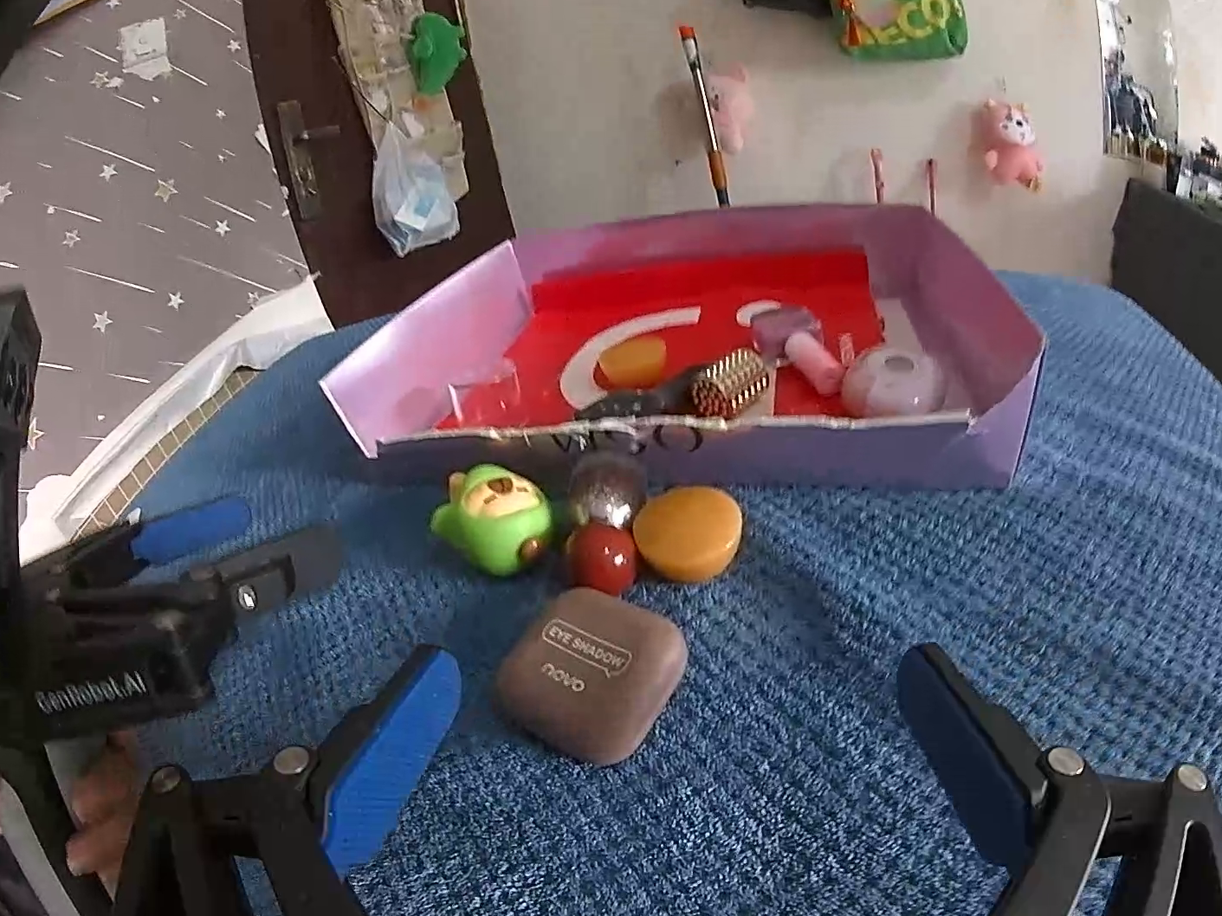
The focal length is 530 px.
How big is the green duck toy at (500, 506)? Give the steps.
Actual size: about 3.7 cm
Edges: (474, 564), (516, 474)
Size in the image = sqrt((516 - 474)^2 + (564 - 474)^2) = 99 px
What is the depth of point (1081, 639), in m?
0.129
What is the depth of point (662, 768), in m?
0.131
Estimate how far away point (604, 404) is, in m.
0.233
